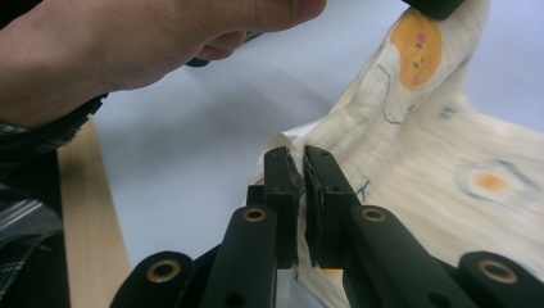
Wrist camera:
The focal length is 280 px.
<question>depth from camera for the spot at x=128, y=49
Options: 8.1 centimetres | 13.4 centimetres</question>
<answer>13.4 centimetres</answer>
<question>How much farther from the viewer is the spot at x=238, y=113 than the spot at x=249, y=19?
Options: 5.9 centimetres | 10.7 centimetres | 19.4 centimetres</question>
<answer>10.7 centimetres</answer>
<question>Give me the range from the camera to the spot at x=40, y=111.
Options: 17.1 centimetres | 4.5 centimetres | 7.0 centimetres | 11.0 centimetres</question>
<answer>17.1 centimetres</answer>
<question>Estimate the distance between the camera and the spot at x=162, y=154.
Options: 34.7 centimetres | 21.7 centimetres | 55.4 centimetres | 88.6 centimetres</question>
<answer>21.7 centimetres</answer>
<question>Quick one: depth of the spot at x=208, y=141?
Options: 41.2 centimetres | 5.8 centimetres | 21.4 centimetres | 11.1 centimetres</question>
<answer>21.4 centimetres</answer>
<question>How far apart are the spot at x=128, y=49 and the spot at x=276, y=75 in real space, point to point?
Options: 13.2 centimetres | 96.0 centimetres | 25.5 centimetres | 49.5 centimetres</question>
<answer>13.2 centimetres</answer>
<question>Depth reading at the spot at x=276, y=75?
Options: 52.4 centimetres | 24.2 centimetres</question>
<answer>24.2 centimetres</answer>
